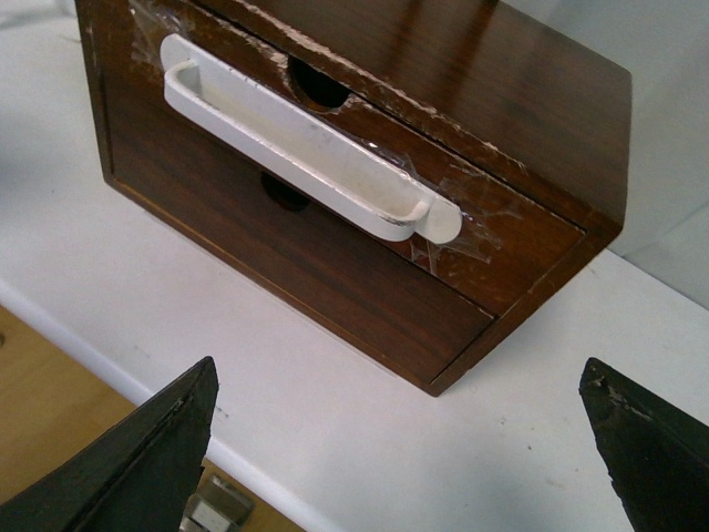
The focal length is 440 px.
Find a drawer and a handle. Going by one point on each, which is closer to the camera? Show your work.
Drawer: at (424, 305), depth ≈ 30.2 cm
Handle: at (227, 119), depth ≈ 23.8 cm
Depths: 23.8 < 30.2
Closer to the camera: handle
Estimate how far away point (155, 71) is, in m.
0.29
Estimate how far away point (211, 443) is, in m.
0.30
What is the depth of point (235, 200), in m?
0.33
